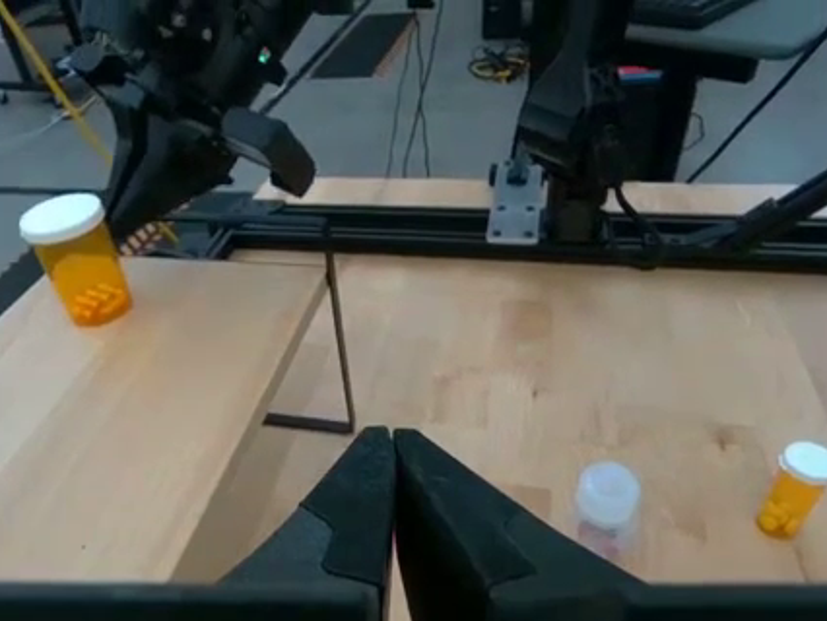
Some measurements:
Q: What's the minimum gripper opening that fits around the orange medicine bottle at (810, 466), in millimetres?
A: 26mm
Q: Depth of the white bottle at (608, 488) from the viewer, in millimetres?
A: 351mm
Q: Please tell me the depth of the orange medicine bottle at (810, 466) as seen from the camera. (in millimetres)
A: 341mm
